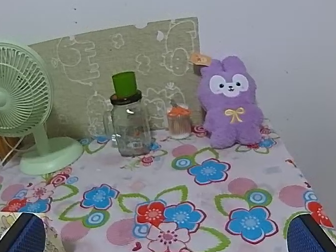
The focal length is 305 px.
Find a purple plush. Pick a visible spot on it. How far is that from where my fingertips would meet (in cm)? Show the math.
Where the fingertips would meet: pixel (168, 215), depth ≈ 12.9 cm
Purple plush: pixel (231, 104), depth ≈ 66.6 cm
Forward = object depth - fingertip depth = 66.6 - 12.9 = 53.7 cm
Right of the fingertips ≈ 14.6 cm
Down from the fingertips ≈ -9.7 cm
Straight-line distance = sqrt(forward^2 + right^2 + down^2) = sqrt(53.7^2 + 14.6^2 + (-9.7)^2) = 56.5 cm
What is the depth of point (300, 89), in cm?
77.4
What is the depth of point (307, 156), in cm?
85.6
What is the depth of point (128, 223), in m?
0.489
